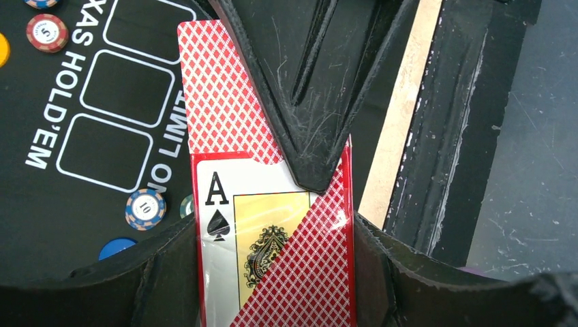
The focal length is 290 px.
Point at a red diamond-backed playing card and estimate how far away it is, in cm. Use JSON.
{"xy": [275, 228], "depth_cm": 11.6}
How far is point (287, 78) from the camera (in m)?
0.105
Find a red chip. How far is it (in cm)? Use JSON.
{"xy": [47, 30], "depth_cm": 32.0}
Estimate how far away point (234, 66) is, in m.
0.117
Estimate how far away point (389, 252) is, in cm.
8.8
